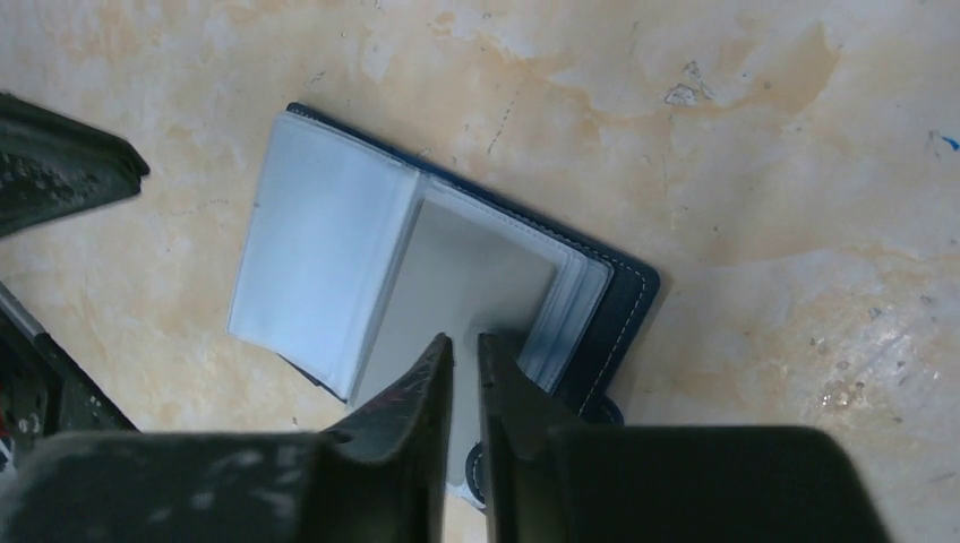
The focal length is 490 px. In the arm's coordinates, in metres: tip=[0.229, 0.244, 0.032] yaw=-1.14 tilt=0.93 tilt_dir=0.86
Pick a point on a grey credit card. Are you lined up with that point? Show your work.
Grey credit card: at (481, 276)
Spot straight below the gripper: (497, 332)
Error right in the image ≈ 0.000 m
Error up in the image ≈ 0.019 m
Image right, in the arm's axes = (cos(yaw), sin(yaw)) = (cos(-1.14), sin(-1.14)) = (0.418, -0.909)
Image up, in the arm's axes = (-sin(yaw), cos(yaw)) = (0.909, 0.418)
Move = error right × image right + error up × image up = 0.000 × (0.418, -0.909) + 0.019 × (0.909, 0.418) = (0.017, 0.008) m
New position = tip + move = (0.229, 0.244) + (0.017, 0.008) = (0.246, 0.252) m
Distance to move = √(0.017² + 0.008²) = 0.019 m
Lined up (within 0.02 m)? 0.019 < 0.02, so yes
